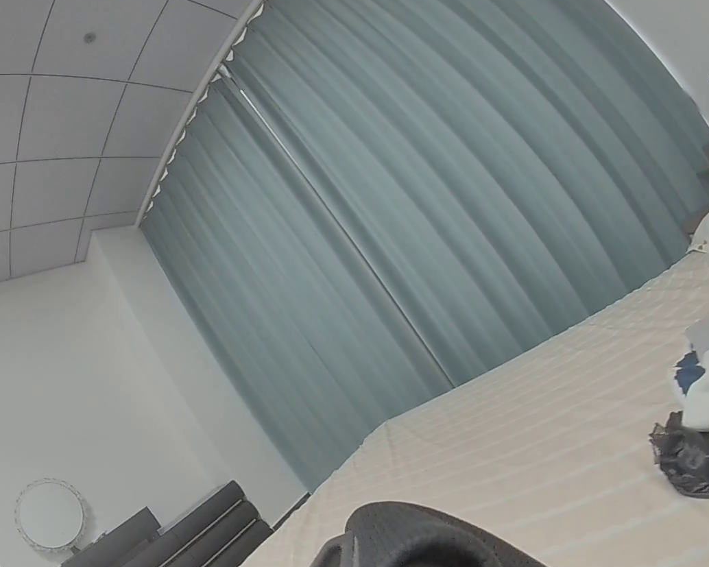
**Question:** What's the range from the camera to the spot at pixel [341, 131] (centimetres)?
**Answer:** Approximately 189.9 cm

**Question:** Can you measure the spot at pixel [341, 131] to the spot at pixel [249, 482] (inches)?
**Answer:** Approximately 96.6 in

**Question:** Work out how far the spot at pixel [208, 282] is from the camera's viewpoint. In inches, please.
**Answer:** Approximately 104.9 in

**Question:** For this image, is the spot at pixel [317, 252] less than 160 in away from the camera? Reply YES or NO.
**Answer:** YES

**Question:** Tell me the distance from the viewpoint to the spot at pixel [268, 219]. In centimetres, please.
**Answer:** Approximately 225.5 cm

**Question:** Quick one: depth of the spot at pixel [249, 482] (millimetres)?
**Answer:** Approximately 2351 mm

